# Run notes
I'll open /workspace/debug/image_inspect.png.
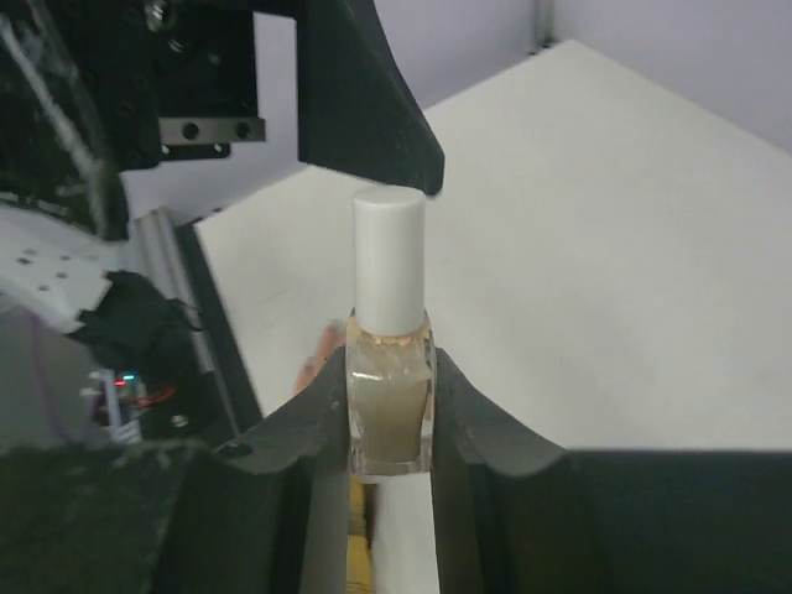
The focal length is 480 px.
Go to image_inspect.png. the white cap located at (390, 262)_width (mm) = 15
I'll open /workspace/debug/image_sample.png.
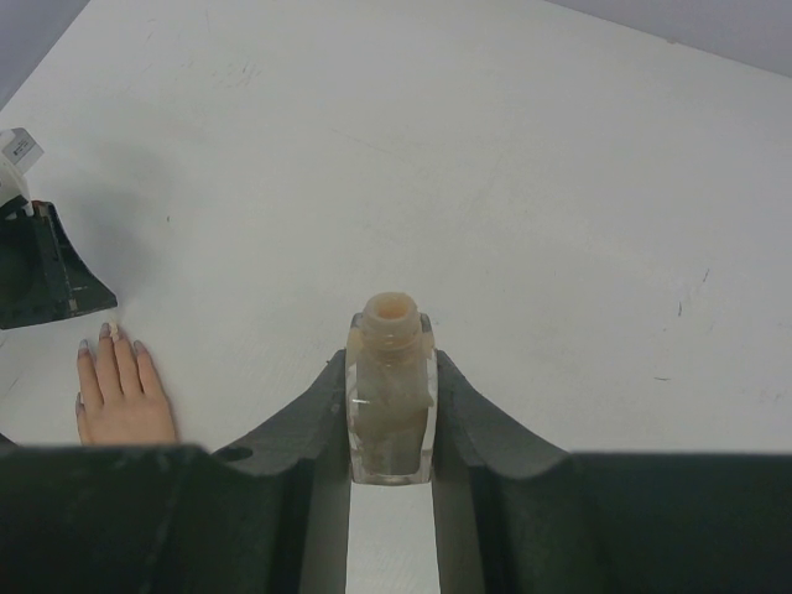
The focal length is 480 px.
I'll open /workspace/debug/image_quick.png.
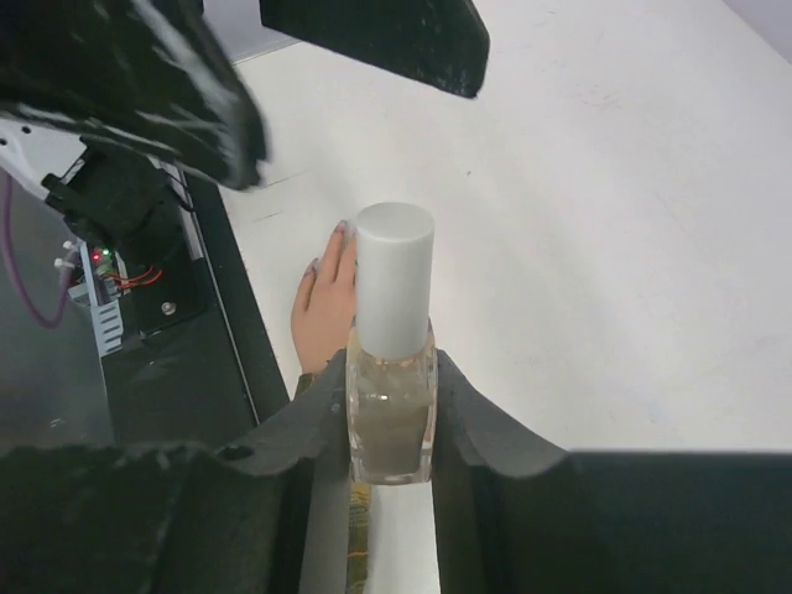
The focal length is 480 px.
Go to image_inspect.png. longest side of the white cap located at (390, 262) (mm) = 33
